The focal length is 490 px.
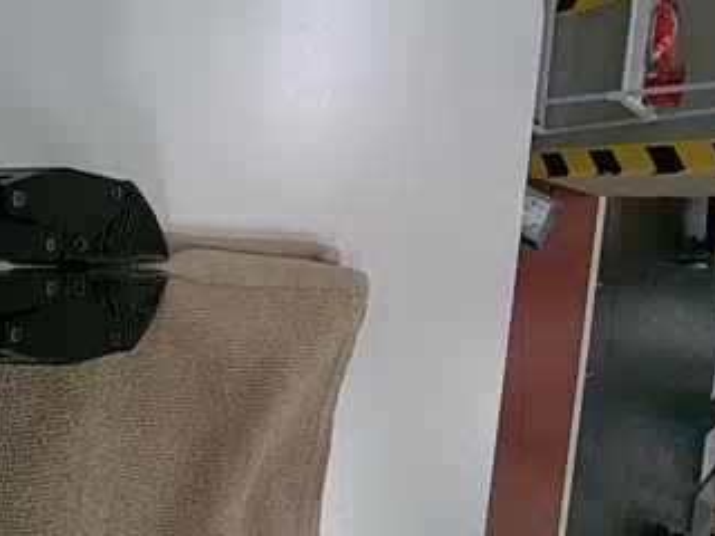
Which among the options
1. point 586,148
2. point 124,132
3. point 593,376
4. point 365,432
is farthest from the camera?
point 593,376

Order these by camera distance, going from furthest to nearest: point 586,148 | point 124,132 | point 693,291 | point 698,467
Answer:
point 698,467, point 693,291, point 586,148, point 124,132

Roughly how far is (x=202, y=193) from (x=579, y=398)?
3.008m

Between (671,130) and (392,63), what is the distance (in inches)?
68.66

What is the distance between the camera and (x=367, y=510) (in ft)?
1.067

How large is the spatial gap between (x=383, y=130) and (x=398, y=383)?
16.7 centimetres

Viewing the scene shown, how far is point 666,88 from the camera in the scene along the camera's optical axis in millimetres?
1385

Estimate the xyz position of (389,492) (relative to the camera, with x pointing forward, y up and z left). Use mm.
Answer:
(337, -156, -22)

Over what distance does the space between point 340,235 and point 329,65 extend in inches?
3.72

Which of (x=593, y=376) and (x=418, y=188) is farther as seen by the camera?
(x=593, y=376)

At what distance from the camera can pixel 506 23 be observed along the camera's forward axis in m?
0.374

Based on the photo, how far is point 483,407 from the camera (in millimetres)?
406

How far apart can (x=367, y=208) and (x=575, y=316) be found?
2.637m

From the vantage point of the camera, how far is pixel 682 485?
16.187 ft

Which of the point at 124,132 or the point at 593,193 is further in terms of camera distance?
the point at 593,193

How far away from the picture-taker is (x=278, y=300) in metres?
0.256

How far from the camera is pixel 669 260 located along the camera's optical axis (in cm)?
386.0

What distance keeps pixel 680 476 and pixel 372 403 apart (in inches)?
229.18

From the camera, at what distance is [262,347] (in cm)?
25.3

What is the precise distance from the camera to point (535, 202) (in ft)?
6.250

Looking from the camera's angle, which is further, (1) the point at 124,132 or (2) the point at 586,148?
(2) the point at 586,148

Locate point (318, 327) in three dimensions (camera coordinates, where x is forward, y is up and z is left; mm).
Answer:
(274, -34, 23)

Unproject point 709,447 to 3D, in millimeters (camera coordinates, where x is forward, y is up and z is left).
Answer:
(5675, -2029, -3949)
